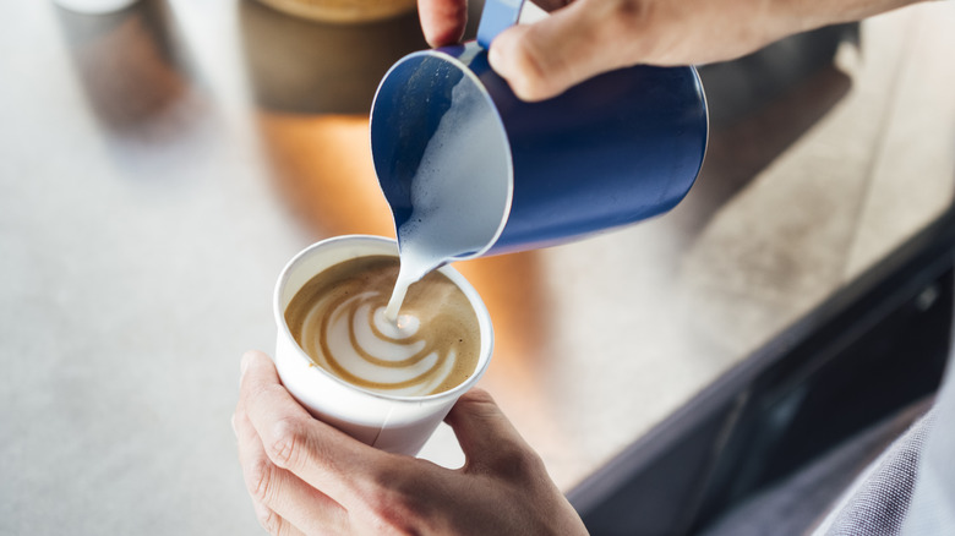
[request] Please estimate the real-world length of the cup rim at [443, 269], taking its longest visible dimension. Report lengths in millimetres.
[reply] 90 mm
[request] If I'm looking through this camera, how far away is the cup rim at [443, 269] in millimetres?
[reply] 523 mm
